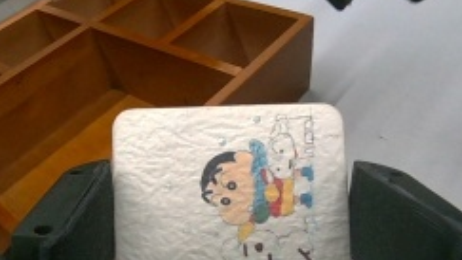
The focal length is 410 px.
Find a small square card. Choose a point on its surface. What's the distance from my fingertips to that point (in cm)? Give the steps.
Where the fingertips would meet: at (240, 215), depth ≈ 11.4 cm
Small square card: at (231, 183), depth ≈ 9.4 cm
Ahead = object depth - fingertip depth = 9.4 - 11.4 = -2.0 cm
Right of the fingertips ≈ -0.4 cm
Down from the fingertips ≈ -0.9 cm
Straight-line distance = sqrt(ahead^2 + right^2 + down^2) = sqrt((-2.0)^2 + (-0.4)^2 + (-0.9)^2) = 2.2 cm
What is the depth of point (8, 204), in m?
0.242
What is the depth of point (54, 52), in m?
0.256
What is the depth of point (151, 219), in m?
0.093
